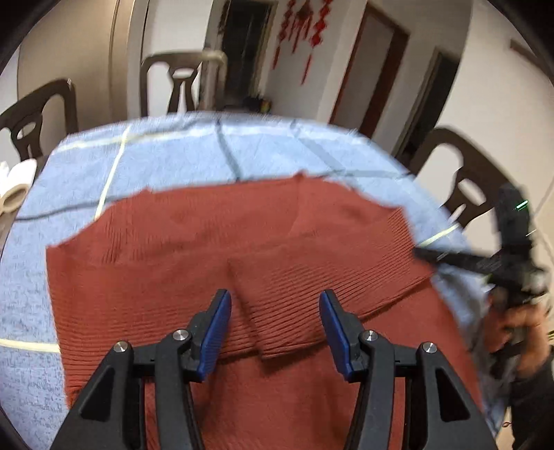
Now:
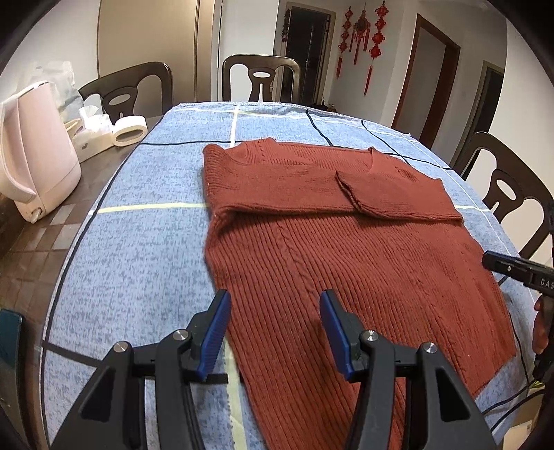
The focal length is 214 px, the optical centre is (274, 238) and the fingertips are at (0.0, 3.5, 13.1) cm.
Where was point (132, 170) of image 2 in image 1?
[5, 273]
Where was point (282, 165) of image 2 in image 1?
[146, 260]
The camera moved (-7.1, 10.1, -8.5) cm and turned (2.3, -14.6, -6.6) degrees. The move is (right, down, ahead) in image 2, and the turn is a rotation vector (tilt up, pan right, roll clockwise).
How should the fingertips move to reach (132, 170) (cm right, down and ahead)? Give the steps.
Same point in image 1: (5, 273)
Lens distortion: too large to triangulate
Depth by eye ≈ 23.1 cm
Right of the camera ≈ -19.0 cm
Down from the camera ≈ -9.1 cm
Offset = (right, down, depth) - fingertips = (-19.0, -9.1, 23.1) - (0.0, 3.5, 13.1) = (-19.0, -12.6, 10.0) cm
Between the fingers? no
